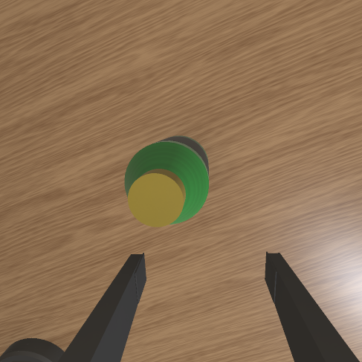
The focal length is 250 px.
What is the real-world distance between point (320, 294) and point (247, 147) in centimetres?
17.9

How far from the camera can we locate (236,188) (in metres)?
0.246

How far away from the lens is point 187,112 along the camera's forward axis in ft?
0.770

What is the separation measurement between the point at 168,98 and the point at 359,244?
241 mm

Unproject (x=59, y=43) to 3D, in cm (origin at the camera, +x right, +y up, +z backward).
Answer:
(-11.1, 12.6, -23.3)

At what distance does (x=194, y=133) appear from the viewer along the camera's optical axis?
9.39 inches

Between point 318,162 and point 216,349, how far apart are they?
0.239m

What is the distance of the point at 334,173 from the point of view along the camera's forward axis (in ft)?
0.763

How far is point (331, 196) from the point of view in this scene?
238 mm

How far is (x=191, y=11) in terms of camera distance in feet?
0.704

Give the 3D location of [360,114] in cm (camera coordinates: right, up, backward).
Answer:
(16.6, 6.2, -21.8)

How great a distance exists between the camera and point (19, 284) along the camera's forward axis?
29.9 cm

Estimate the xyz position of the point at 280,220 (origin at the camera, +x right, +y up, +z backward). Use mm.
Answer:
(102, -40, -249)

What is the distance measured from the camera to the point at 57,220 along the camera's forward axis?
275 millimetres

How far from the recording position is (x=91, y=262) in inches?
11.13
